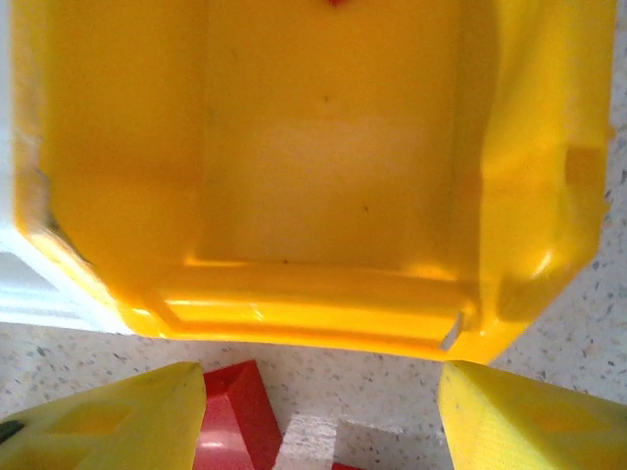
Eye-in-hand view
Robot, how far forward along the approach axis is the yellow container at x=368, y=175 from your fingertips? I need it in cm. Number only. 7.6
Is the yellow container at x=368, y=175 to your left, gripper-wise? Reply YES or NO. NO
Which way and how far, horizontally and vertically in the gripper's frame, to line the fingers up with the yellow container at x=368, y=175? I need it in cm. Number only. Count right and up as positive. (1.9, 2.8)
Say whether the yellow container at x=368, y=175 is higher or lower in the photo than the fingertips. higher
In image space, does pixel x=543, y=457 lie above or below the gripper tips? below
